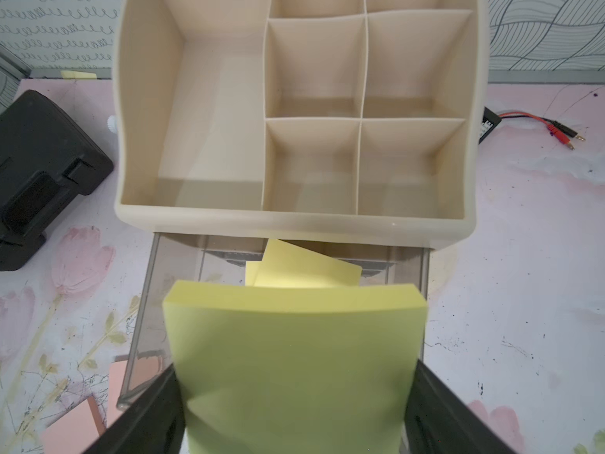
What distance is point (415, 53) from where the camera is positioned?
0.16 meters

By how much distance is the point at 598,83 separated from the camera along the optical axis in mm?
430

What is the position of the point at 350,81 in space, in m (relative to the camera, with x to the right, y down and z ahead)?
(0.031, -0.091, 0.176)

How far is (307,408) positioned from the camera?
0.09 metres

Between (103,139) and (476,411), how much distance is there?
2.296 ft

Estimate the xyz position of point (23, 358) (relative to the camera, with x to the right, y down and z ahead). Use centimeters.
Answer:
(-42.8, 18.8, 38.3)

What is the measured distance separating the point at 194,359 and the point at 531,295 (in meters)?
0.44

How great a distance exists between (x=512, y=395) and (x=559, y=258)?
7.15 inches

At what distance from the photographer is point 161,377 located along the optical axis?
0.262ft

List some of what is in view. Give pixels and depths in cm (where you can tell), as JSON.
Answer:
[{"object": "small yellow scrap", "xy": [78, 74], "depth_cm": 51.5}, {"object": "red-tipped cable", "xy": [551, 127]}]

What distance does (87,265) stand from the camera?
0.41m

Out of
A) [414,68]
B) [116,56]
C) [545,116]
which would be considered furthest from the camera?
[545,116]

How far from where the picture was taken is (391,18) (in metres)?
0.14

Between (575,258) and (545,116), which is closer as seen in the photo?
(575,258)

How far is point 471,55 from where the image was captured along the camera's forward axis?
0.14 m

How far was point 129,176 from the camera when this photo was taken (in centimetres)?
15.5

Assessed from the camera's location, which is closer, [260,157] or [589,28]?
[260,157]

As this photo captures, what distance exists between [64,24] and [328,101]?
0.56m
